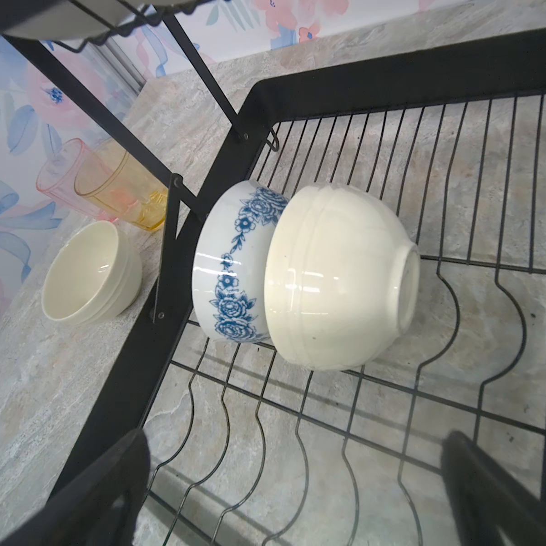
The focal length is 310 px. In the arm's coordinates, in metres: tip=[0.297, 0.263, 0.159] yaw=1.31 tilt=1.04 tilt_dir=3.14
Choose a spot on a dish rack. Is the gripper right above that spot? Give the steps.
Dish rack: at (529, 69)
Where the gripper would land: (375, 453)
Error right in the image ≈ 0.159 m
Error up in the image ≈ 0.238 m
Image right, in the arm's axes = (cos(yaw), sin(yaw)) = (cos(1.31), sin(1.31)) = (0.258, 0.966)
Image up, in the arm's axes = (-sin(yaw), cos(yaw)) = (-0.966, 0.258)
Move = error right × image right + error up × image up = 0.159 × (0.258, 0.966) + 0.238 × (-0.966, 0.258) = (-0.189, 0.215) m
Goal = tip + move = (0.297, 0.263) + (-0.189, 0.215) = (0.108, 0.478) m
Distance to move = √((-0.189)² + 0.215²) = 0.286 m
Lined up (within 0.02 m)? 0.286 ≥ 0.02, so no
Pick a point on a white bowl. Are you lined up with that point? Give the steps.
White bowl: at (341, 271)
Where the gripper would land: (375, 453)
Error right in the image ≈ 0.014 m (measured parallel to the ground, though from here the point appears left of the landing spot)
Error up in the image ≈ 0.069 m
Image right, in the arm's axes = (cos(yaw), sin(yaw)) = (cos(1.31), sin(1.31)) = (0.258, 0.966)
Image up, in the arm's axes = (-sin(yaw), cos(yaw)) = (-0.966, 0.258)
Move = error right × image right + error up × image up = 0.014 × (0.258, 0.966) + 0.069 × (-0.966, 0.258) = (-0.063, 0.031) m
Goal = tip + move = (0.297, 0.263) + (-0.063, 0.031) = (0.234, 0.294) m
Distance to move = √((-0.063)² + 0.031²) = 0.070 m
Lined up (within 0.02 m)? 0.070 ≥ 0.02, so no
